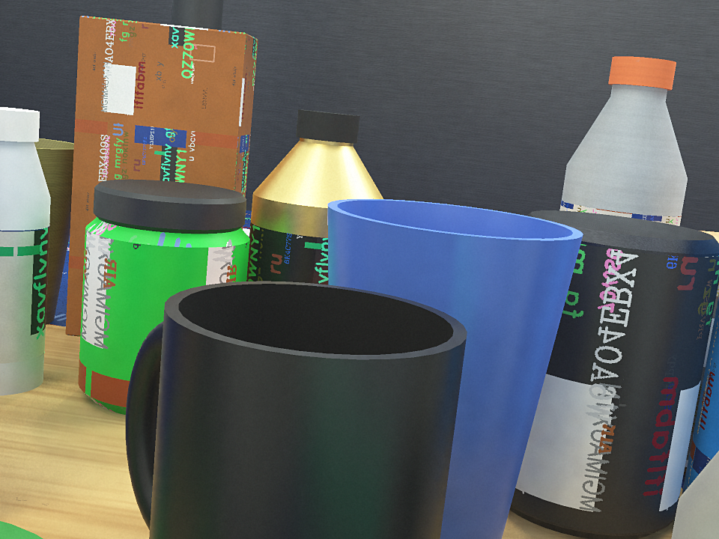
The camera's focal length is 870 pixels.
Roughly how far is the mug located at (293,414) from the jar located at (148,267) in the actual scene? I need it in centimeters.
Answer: 21
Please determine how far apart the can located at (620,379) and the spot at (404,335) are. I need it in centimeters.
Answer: 11
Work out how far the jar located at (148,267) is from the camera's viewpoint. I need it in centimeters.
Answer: 36
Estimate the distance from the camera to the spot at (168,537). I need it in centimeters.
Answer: 18
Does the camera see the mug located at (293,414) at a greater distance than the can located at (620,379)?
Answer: No.
